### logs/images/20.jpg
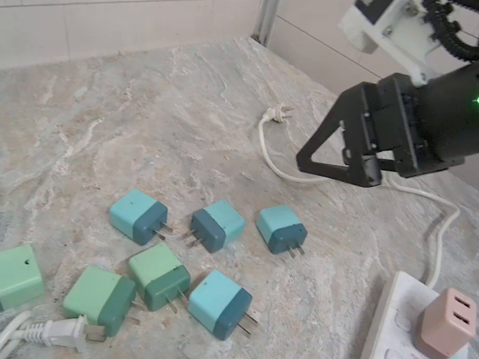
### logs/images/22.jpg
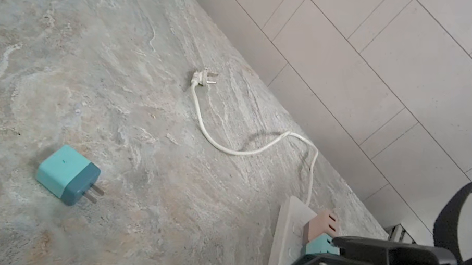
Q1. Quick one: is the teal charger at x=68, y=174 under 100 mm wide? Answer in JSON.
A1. {"value": true}

